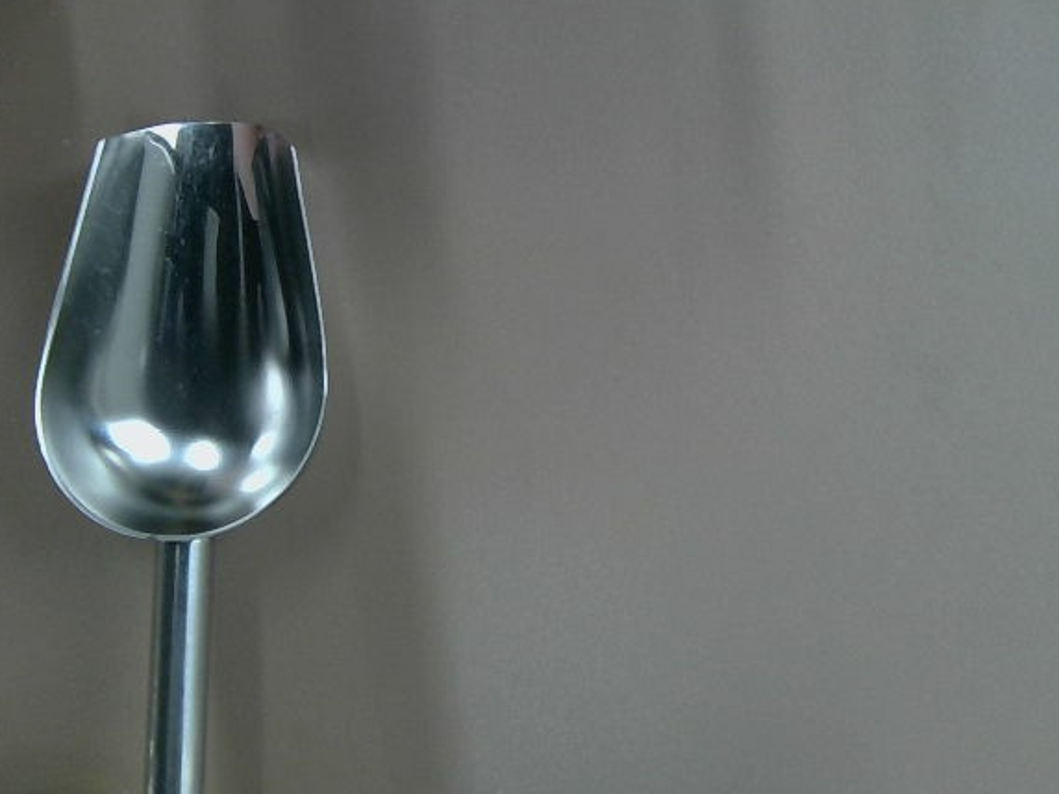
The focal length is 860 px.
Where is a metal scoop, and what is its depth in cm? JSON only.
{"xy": [180, 395], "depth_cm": 29.3}
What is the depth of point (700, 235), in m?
0.317
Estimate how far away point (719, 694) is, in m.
0.330
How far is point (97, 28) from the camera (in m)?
0.315
